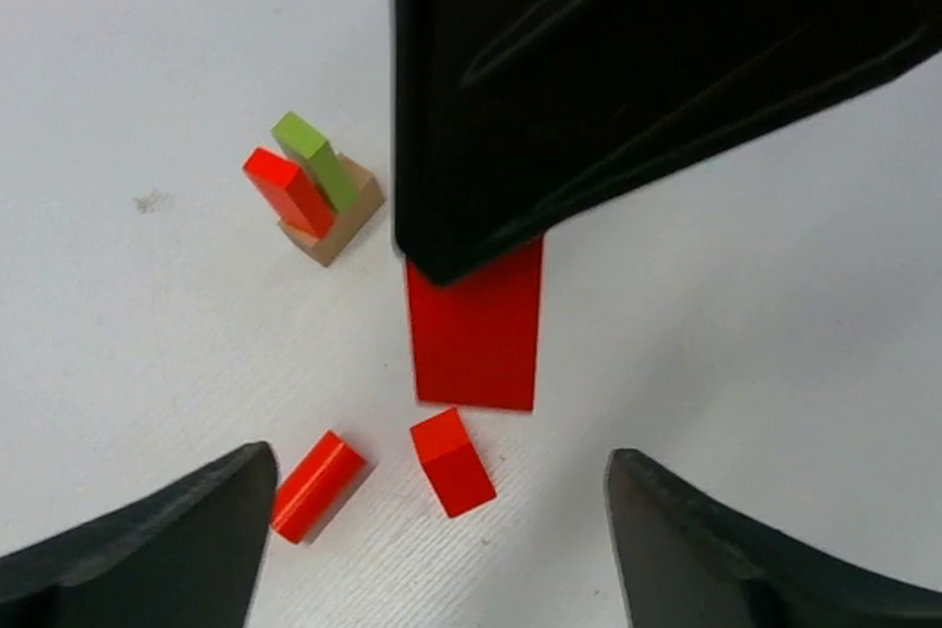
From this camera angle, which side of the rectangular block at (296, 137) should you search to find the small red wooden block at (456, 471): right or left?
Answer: right
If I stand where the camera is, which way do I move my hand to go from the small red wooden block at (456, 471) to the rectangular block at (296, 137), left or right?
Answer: left
